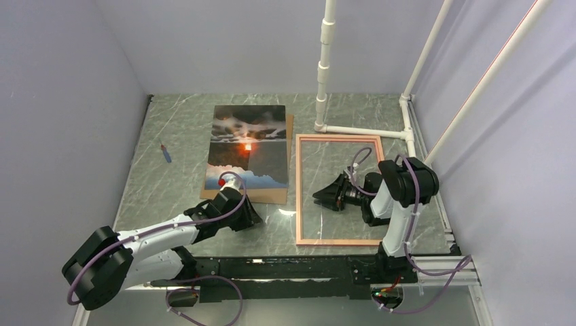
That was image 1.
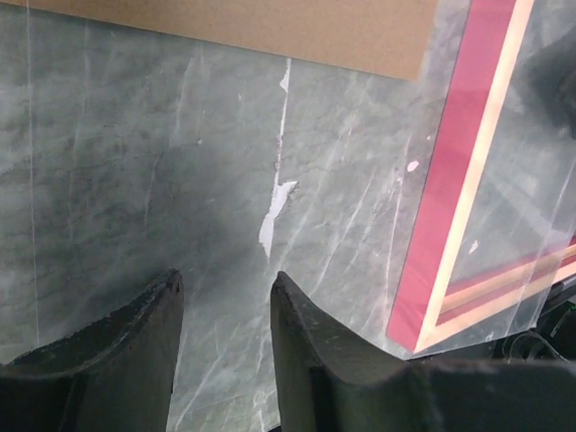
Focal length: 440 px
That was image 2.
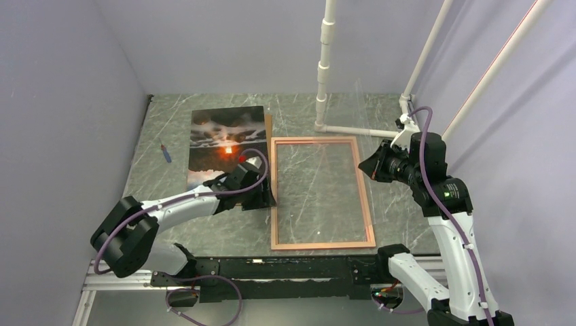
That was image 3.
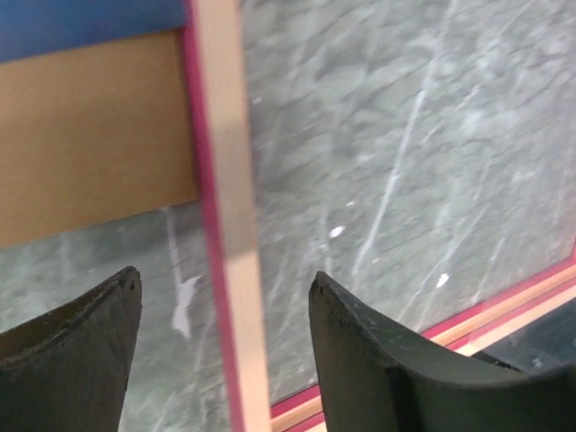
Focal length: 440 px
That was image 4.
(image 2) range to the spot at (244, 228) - 162 mm
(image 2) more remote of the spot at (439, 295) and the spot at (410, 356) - the spot at (410, 356)
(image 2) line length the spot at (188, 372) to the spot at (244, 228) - 63 mm
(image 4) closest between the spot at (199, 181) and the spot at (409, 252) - the spot at (199, 181)
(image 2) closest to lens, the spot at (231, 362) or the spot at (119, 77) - the spot at (119, 77)
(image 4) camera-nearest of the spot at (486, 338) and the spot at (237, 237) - the spot at (237, 237)
